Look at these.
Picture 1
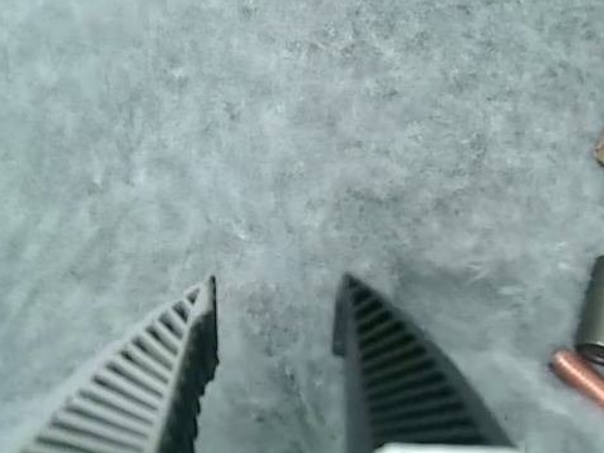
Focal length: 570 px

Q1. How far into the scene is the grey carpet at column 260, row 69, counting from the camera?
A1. 19.1 cm

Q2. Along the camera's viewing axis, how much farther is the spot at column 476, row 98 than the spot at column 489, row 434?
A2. 11.4 cm

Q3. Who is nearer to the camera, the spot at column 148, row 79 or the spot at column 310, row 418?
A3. The spot at column 310, row 418

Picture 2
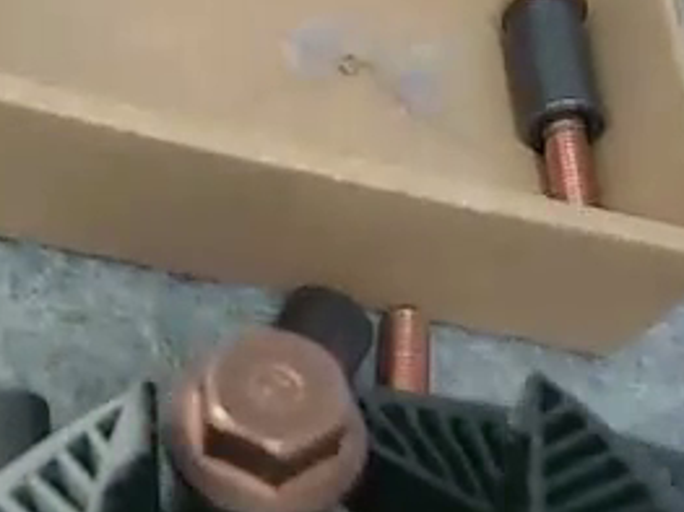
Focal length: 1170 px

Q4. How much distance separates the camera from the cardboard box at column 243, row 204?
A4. 20.0 cm

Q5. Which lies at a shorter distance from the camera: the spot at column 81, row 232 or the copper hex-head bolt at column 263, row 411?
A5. The copper hex-head bolt at column 263, row 411

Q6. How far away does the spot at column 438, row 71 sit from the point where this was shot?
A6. 26.7 cm

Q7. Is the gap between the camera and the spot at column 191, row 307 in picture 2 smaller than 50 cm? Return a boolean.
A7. True

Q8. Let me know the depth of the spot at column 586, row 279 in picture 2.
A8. 22.0 cm

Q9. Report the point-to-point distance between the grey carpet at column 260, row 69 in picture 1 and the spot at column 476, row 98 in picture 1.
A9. 7.5 cm

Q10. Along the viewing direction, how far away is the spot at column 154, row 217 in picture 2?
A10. 20.3 cm

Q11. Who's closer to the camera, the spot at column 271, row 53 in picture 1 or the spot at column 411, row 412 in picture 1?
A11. The spot at column 411, row 412 in picture 1

